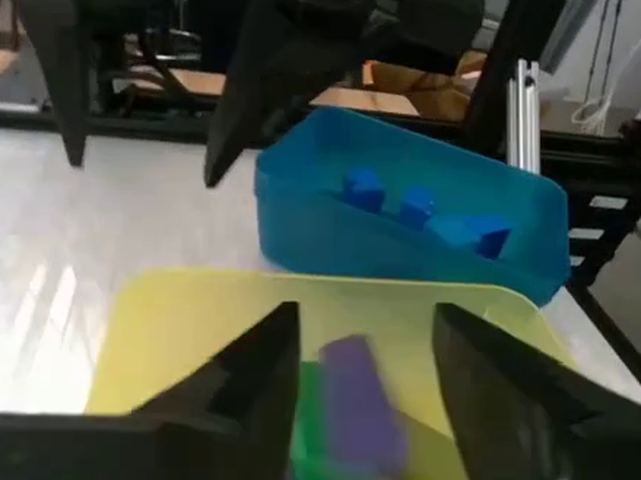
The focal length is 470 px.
Range to the surface at 606,228? Answer in a sentence.
Answer:
The surface at 606,228 appears at a camera distance of 0.539 m.
How far is the surface at 189,104 from where the picture was taken? Answer in a sentence.
Answer:
The camera's distance to the surface at 189,104 comes out to 0.421 m.
depth of the surface at 29,9
Answer in a sentence.
Answer:
The surface at 29,9 has a depth from the camera of 0.123 m.
Along the viewing direction, how far away is the surface at 524,415? Answer in a sentence.
Answer:
From the viewpoint of this photo, the surface at 524,415 is 0.066 m away.
I want to know how far the surface at 21,240 is from the camera. Answer in a sentence.
Answer:
The camera is separated from the surface at 21,240 by 0.287 m.
